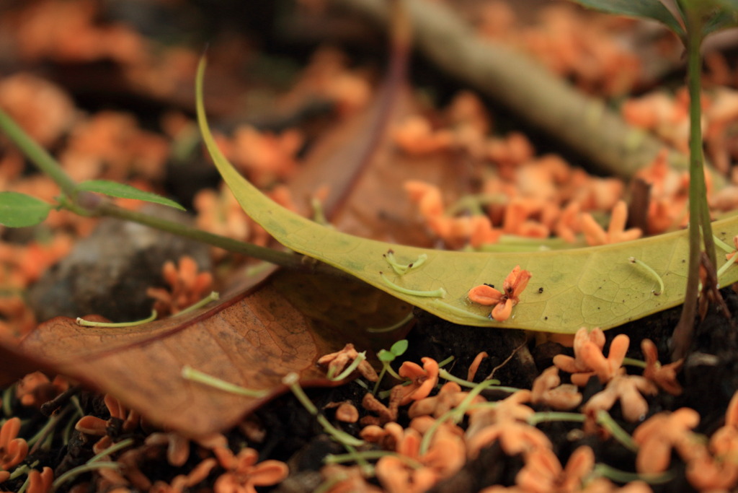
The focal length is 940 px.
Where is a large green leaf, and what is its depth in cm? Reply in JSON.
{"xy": [125, 192], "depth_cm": 11.9}
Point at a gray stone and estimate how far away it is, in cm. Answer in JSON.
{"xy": [113, 271], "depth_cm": 15.0}
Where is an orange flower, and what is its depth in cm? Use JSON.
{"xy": [504, 427], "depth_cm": 10.3}
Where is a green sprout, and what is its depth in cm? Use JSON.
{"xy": [389, 359], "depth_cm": 11.9}
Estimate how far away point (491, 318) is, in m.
0.118
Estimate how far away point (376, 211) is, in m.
0.157
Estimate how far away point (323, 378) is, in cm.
11.7
